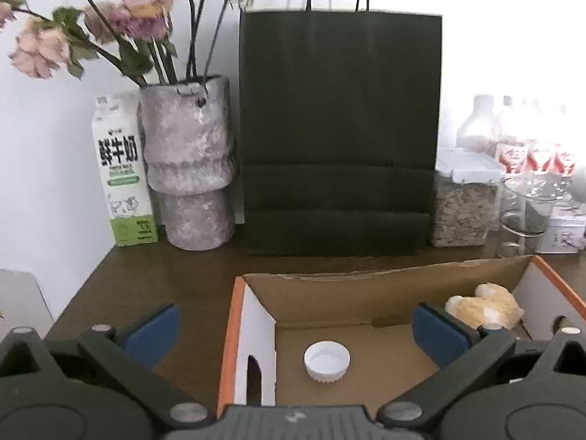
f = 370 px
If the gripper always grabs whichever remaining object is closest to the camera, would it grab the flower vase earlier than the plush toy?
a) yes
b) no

b) no

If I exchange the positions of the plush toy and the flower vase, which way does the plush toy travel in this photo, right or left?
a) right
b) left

b) left

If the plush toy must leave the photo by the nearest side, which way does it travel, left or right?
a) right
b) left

a) right

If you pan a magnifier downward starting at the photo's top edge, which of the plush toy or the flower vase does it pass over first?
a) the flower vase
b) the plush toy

a) the flower vase

